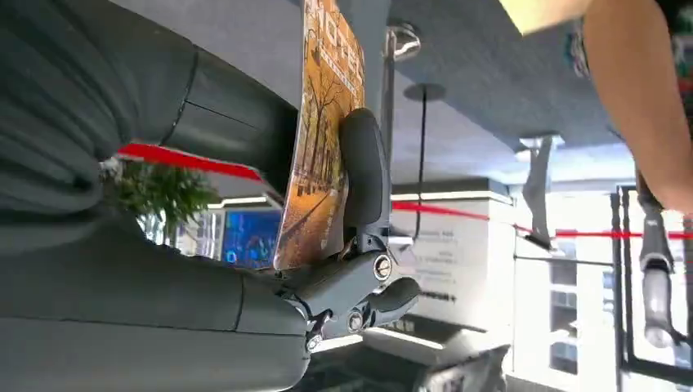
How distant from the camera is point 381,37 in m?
1.360

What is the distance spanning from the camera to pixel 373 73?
1.342 metres

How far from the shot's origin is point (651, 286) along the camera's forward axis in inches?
55.94

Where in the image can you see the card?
(323, 139)

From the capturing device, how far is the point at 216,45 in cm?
216.7

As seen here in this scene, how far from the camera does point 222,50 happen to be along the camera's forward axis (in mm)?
2221
